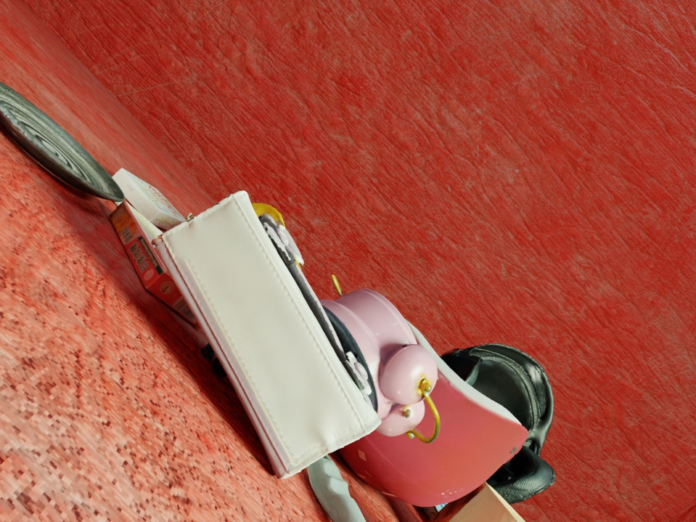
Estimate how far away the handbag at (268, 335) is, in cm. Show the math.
Edge pixels: (200, 213), (331, 453)
True span ≈ 21.9 cm
Span in the image = sqrt((331 - 200)^2 + (453 - 213)^2) = 273 px
Focal length ≈ 670 px
Distance = focal length * true span / span in the image = 670 * 21.9 / 273 = 53.7 cm
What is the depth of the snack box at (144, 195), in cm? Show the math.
Edge pixels: (117, 171), (174, 226)
True span ≈ 11.5 cm
Span in the image = sqrt((174 - 117)^2 + (226 - 171)^2) = 79 px
Distance = focal length * true span / span in the image = 670 * 11.5 / 79 = 97.5 cm
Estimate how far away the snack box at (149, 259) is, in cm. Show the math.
Edge pixels: (125, 201), (185, 319)
True span ≈ 13.3 cm
Span in the image = sqrt((185 - 125)^2 + (319 - 201)^2) = 132 px
Distance = focal length * true span / span in the image = 670 * 13.3 / 132 = 67.5 cm
